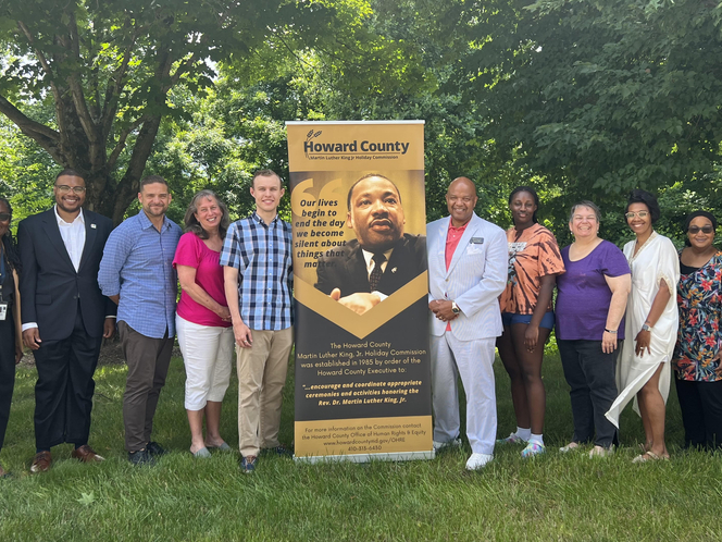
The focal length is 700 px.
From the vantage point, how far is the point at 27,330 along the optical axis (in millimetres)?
4942

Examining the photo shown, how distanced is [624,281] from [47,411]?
4205 millimetres

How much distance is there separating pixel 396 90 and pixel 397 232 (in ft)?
25.6

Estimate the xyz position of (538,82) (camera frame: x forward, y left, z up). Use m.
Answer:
(8.52, -2.20, 2.33)

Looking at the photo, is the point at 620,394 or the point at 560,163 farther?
the point at 560,163

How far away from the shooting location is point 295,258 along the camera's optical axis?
195 inches

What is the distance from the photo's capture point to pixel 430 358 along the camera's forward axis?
509cm

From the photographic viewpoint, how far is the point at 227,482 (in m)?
4.44

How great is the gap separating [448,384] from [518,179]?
20.3 feet

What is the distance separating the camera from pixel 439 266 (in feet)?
16.5

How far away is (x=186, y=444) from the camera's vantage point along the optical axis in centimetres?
567

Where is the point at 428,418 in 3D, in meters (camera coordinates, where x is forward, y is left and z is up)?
(5.03, -0.49, -1.07)

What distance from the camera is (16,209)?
53.8 feet

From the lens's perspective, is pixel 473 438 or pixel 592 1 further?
pixel 592 1

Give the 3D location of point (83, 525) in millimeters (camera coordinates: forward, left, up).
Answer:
(3808, 1477, -1354)

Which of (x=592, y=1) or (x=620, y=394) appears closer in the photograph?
(x=620, y=394)

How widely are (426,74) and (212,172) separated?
24.9 ft

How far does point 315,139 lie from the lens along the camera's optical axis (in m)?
4.91

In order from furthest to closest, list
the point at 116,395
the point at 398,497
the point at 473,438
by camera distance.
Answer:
the point at 116,395 > the point at 473,438 > the point at 398,497

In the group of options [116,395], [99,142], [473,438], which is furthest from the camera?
[99,142]

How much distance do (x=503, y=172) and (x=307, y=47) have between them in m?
3.86

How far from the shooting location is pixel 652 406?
15.5 ft

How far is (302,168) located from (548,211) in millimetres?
5522
